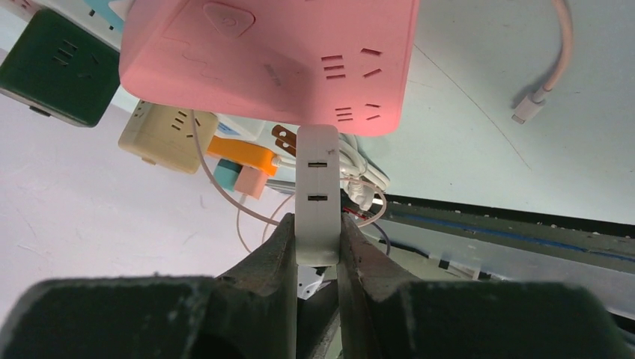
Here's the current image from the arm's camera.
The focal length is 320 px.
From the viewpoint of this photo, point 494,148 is 21.5 cm away.
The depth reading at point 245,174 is 50.3 cm.
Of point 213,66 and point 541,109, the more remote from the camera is point 541,109.
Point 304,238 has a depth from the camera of 12.0 cm.
